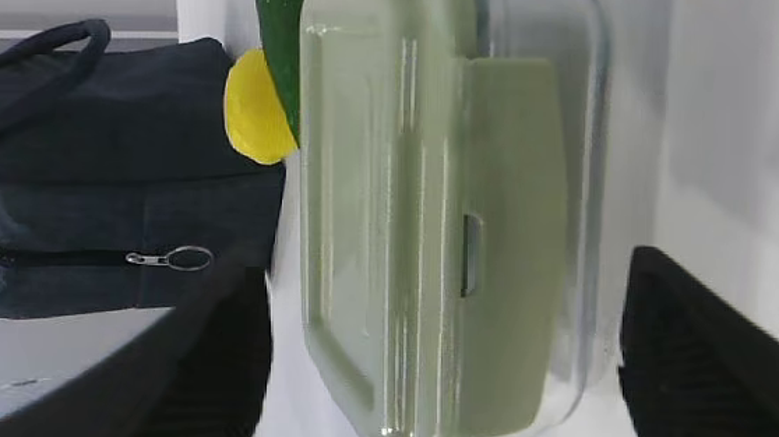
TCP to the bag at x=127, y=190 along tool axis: 29.1 cm
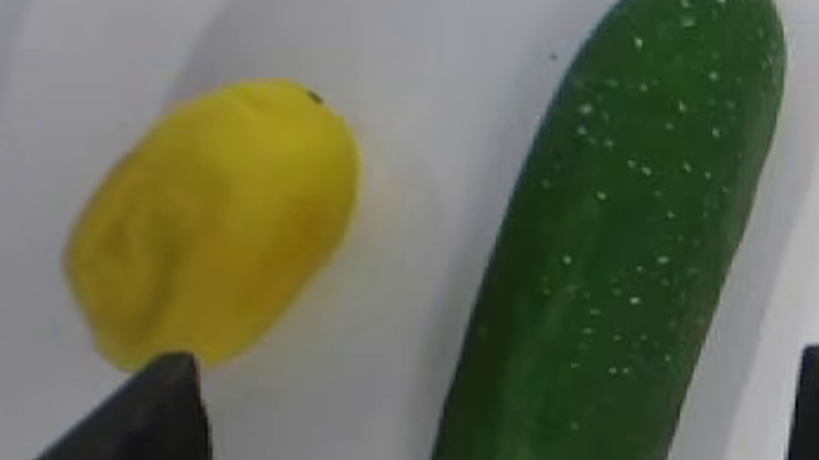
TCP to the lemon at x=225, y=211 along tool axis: 10.5 cm
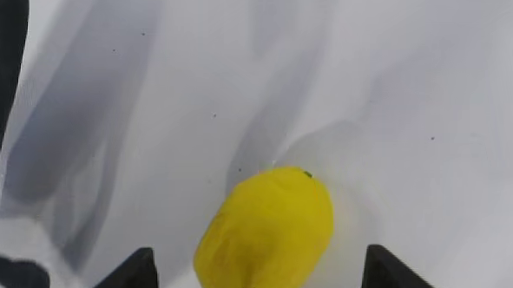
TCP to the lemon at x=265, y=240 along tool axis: 4.2 cm
